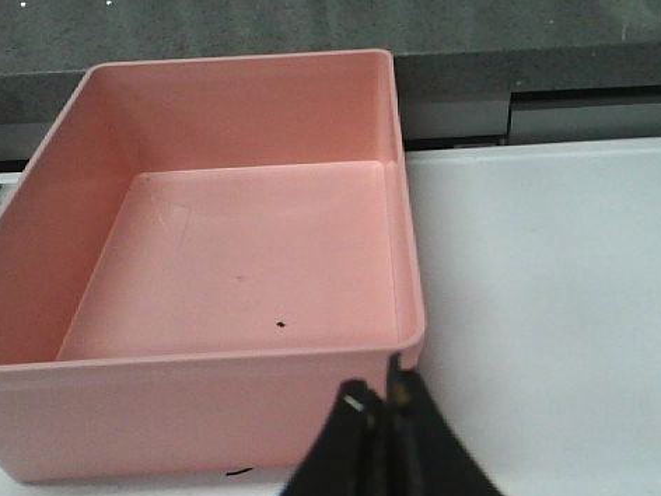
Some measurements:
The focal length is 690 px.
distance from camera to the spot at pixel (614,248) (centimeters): 49.4
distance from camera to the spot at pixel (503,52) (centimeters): 55.3
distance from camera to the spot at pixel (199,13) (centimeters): 63.7
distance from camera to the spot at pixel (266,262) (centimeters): 50.6
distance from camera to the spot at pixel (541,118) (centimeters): 60.4
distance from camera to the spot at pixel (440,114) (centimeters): 60.4
